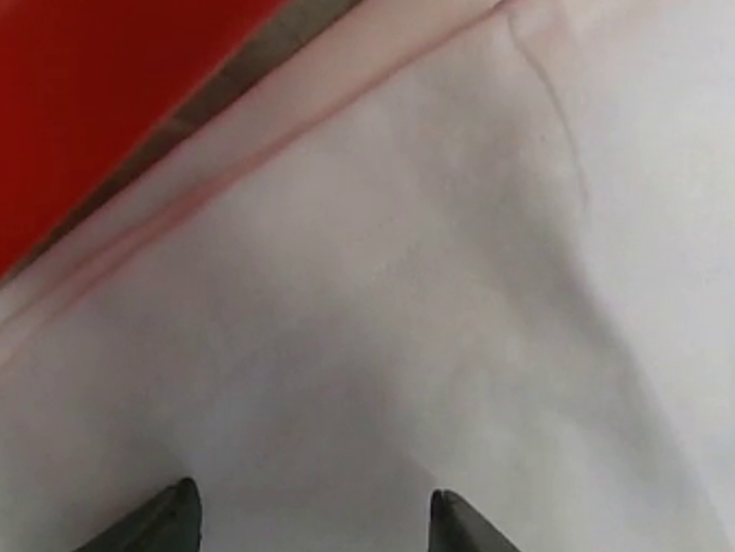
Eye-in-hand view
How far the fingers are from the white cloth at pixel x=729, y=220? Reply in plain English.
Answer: The straight-line distance between the gripper tips and the white cloth at pixel x=729, y=220 is 0.100 m.
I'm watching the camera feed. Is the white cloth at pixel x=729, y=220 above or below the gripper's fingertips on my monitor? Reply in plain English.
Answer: The white cloth at pixel x=729, y=220 appears above the gripper's fingertips in the frame.
